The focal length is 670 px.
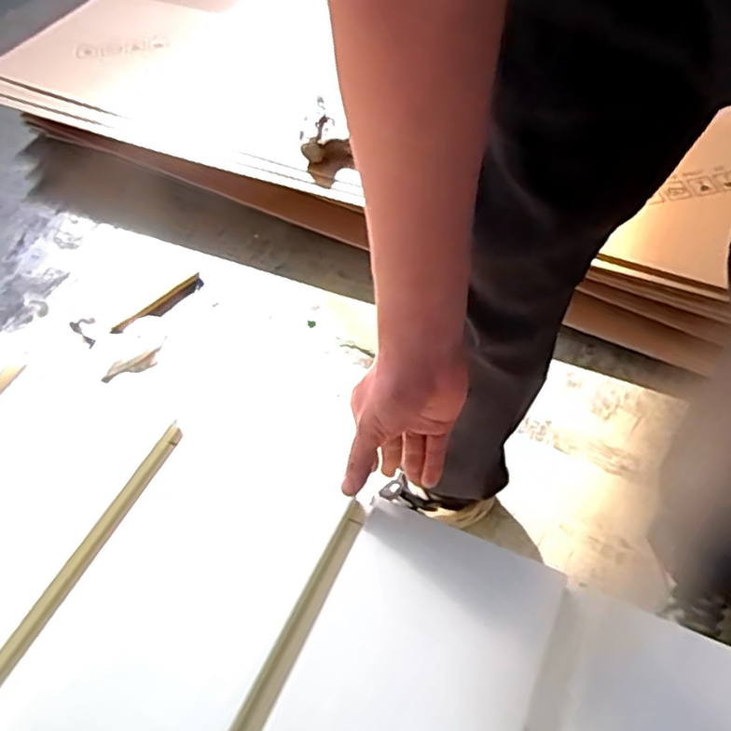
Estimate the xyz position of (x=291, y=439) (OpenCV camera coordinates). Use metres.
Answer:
(-0.122, 0.122, 1.099)

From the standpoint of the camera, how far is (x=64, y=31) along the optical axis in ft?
4.938

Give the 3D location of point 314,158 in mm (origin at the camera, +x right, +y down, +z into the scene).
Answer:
(-93, -379, 1216)

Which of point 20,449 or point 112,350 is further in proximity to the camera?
point 112,350

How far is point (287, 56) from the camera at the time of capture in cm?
170.5

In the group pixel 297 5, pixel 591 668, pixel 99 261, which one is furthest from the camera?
pixel 297 5

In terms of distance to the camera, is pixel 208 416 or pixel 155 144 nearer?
pixel 208 416

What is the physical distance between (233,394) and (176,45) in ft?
2.886

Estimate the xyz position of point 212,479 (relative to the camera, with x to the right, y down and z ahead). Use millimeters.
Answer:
(-251, 187, 1091)

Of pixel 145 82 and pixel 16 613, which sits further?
pixel 145 82

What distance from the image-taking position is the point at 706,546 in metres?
0.803

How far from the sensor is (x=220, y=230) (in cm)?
129.0

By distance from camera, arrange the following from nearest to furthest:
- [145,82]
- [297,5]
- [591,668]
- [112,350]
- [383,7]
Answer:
[383,7] < [591,668] < [112,350] < [145,82] < [297,5]

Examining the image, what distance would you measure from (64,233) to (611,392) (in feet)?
3.612

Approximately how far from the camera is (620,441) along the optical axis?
110.9cm

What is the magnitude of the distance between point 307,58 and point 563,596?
161.5 centimetres

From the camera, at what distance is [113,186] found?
4.518 ft

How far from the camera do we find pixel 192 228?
1.329 meters

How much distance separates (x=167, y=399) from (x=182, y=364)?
0.223 feet

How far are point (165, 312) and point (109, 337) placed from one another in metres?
0.106

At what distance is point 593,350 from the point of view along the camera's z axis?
113.7 cm

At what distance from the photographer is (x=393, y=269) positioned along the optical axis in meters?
0.407

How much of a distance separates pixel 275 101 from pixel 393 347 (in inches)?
57.64
